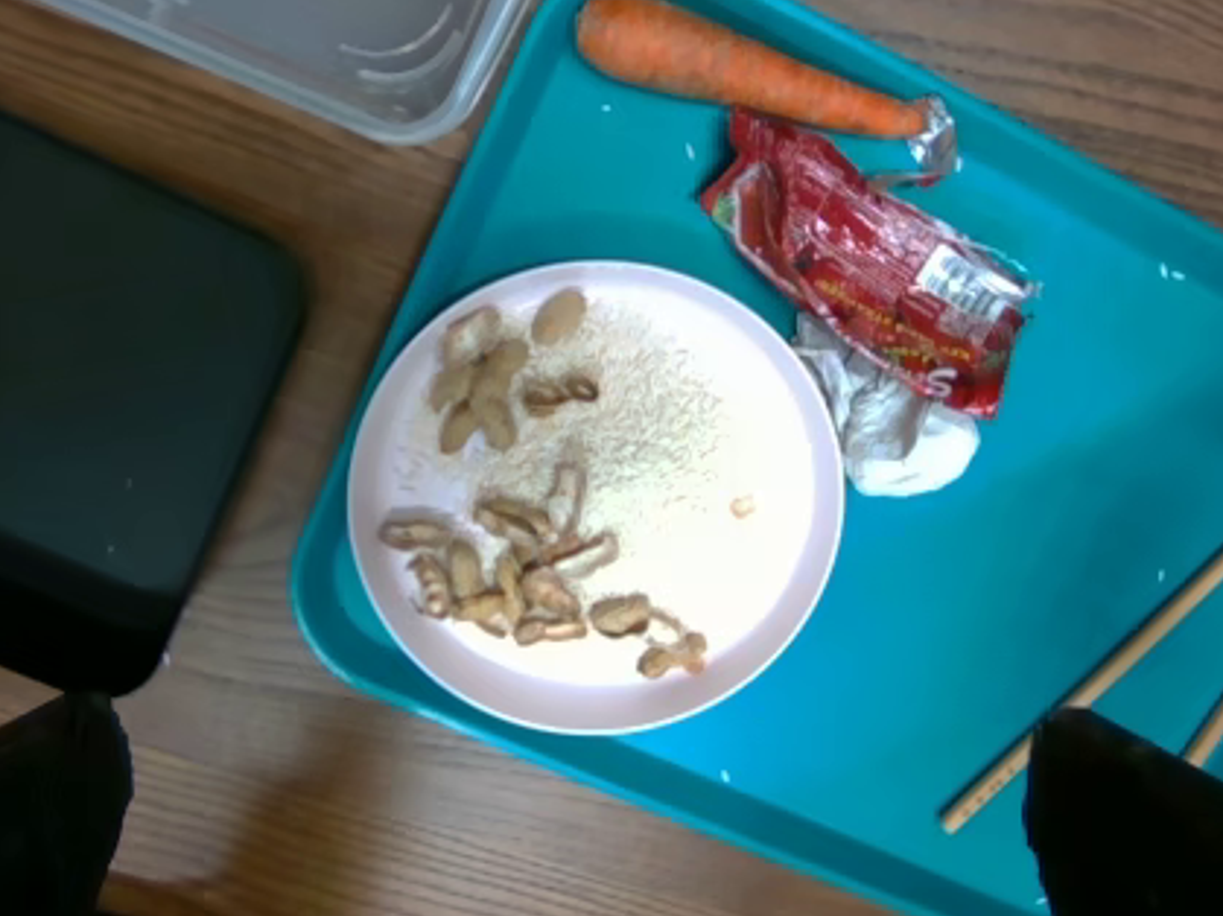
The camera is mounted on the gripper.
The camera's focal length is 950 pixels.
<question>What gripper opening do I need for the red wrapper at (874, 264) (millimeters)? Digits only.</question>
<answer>53</answer>
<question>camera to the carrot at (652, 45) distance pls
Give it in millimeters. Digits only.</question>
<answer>317</answer>
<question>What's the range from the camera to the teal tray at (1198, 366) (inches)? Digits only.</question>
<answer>14.8</answer>
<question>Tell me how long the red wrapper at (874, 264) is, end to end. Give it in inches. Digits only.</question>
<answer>4.8</answer>
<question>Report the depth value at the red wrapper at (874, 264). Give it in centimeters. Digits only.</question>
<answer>34.6</answer>
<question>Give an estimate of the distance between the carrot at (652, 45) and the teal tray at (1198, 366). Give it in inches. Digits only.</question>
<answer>10.0</answer>
